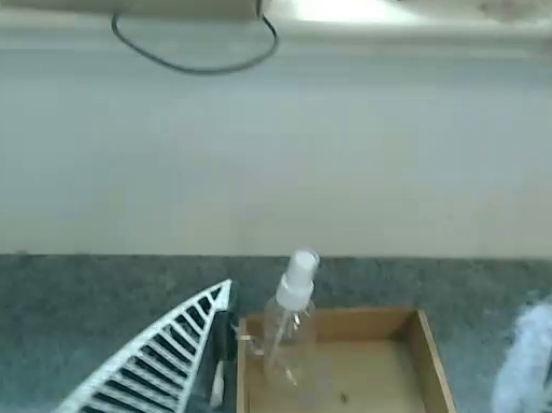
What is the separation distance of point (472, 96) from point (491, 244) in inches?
7.27

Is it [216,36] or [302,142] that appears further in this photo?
[302,142]

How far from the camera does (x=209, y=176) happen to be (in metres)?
0.434

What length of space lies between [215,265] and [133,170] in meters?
0.133

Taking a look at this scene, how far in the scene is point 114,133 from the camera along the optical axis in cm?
40.3

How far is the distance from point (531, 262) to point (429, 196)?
14.7 centimetres

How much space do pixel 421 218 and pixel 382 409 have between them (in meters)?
0.177

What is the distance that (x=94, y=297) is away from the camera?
0.473 metres

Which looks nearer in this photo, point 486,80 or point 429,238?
point 486,80

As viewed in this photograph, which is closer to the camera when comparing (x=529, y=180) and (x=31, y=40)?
(x=31, y=40)

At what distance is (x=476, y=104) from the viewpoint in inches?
14.82

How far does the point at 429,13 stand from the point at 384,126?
0.341 ft

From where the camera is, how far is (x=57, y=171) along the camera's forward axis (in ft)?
1.421

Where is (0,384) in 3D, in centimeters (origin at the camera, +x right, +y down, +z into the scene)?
(-23.0, 14.9, 40.7)

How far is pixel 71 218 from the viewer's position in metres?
0.475

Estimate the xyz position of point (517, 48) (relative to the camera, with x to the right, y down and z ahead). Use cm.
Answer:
(15.9, -10.4, 32.0)

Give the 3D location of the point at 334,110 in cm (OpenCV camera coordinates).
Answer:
(4.6, -7.6, 38.2)

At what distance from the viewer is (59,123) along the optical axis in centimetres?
39.6

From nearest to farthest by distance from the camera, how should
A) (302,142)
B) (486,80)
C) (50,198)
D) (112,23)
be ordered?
(112,23)
(486,80)
(302,142)
(50,198)

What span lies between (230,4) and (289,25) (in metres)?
0.040

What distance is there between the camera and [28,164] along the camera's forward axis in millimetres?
428

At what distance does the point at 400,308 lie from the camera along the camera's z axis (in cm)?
41.1

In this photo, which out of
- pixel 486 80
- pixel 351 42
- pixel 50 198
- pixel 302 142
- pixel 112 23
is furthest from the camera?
pixel 50 198
